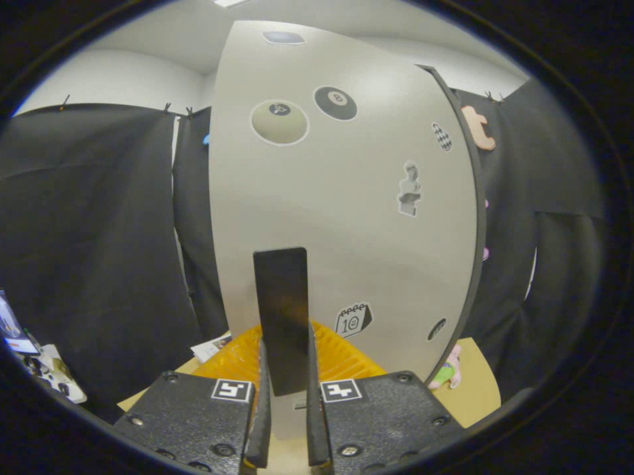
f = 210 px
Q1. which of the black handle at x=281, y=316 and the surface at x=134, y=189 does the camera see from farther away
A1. surface at x=134, y=189

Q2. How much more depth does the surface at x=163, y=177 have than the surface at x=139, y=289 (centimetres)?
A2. 12.3

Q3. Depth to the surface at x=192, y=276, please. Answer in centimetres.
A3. 92.0

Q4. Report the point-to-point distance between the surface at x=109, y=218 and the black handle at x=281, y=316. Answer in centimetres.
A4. 97.8

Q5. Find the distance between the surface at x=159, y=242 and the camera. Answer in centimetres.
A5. 77.9

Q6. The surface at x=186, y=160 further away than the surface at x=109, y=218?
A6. Yes.

